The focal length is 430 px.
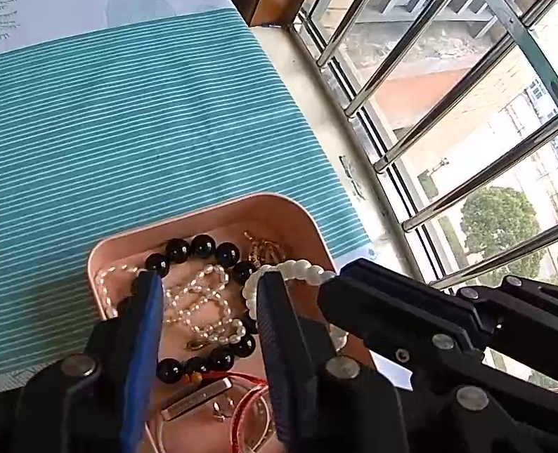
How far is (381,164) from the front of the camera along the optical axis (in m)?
0.759

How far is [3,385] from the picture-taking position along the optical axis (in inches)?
7.96

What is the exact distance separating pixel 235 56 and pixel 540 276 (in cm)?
50.8

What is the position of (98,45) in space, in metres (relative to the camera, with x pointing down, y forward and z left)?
(-0.140, 0.293, 0.137)

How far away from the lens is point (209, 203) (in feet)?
0.926

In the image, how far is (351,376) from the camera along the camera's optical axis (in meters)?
0.082

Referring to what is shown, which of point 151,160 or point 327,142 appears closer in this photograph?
point 151,160

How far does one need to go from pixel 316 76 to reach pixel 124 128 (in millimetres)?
615

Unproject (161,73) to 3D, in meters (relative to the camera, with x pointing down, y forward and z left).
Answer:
(-0.116, 0.303, 0.087)

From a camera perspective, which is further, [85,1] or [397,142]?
[397,142]

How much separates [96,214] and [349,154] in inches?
23.62

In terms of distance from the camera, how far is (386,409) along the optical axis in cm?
7.2

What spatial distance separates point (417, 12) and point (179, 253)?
589 millimetres

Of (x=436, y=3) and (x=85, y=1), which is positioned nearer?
(x=85, y=1)

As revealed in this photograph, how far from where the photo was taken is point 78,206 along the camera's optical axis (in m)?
0.251

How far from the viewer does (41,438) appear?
56 mm

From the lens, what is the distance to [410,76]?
2.139 ft

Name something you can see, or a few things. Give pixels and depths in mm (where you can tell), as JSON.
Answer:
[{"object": "pink tray", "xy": [127, 246], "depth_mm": 229}, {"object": "teal striped tablecloth", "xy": [79, 116], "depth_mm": 269}, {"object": "black bead bracelet", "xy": [201, 246]}]
